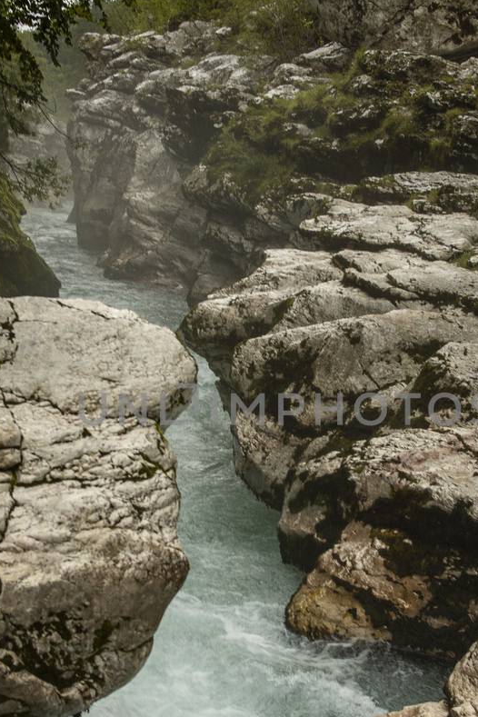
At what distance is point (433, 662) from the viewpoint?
833 cm

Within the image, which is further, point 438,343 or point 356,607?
point 438,343

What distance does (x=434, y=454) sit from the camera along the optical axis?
9.13m

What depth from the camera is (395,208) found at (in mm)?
15276

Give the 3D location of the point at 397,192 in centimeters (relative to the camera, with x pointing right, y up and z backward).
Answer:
(356, 366, -1599)

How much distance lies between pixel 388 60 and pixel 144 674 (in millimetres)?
15857

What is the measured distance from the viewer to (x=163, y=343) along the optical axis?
7442 mm

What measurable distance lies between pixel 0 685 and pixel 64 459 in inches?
72.6

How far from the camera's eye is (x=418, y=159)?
16.7 meters

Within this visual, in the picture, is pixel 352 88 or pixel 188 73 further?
pixel 188 73

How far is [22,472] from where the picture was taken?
5.89m

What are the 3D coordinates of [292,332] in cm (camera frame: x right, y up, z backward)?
(89, 40, -1165)

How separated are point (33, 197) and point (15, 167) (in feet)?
9.33

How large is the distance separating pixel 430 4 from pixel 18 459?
17393 millimetres

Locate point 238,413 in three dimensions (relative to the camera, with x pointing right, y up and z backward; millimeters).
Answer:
(13, -946, -12027)

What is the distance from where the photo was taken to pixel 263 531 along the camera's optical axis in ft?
36.6

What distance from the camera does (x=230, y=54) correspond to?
84.3ft

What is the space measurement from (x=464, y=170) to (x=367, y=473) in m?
9.31

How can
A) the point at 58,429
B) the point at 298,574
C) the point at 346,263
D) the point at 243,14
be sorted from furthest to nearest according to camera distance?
the point at 243,14 > the point at 346,263 > the point at 298,574 > the point at 58,429

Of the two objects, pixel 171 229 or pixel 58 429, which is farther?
pixel 171 229

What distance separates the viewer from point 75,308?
7.73 m

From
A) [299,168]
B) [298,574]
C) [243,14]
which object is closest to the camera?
[298,574]

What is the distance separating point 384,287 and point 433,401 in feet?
9.56
